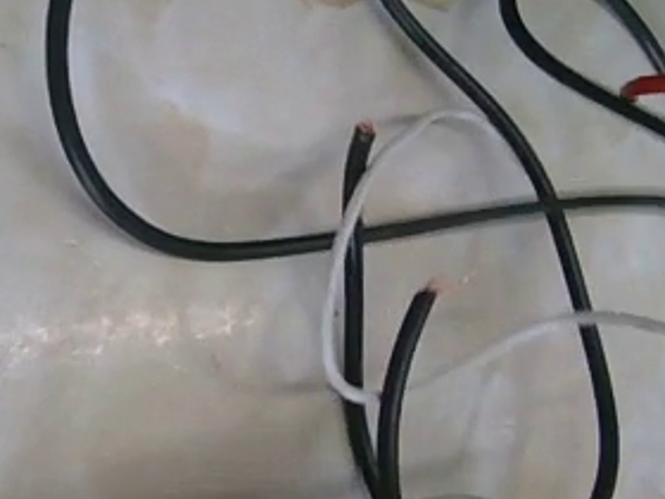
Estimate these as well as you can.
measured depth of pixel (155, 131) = 6 in
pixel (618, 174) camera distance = 9 in
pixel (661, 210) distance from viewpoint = 9 in
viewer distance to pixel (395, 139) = 7 in
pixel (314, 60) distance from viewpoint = 7 in
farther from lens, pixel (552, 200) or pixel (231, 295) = Pixel (552, 200)
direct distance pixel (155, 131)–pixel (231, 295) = 1 in
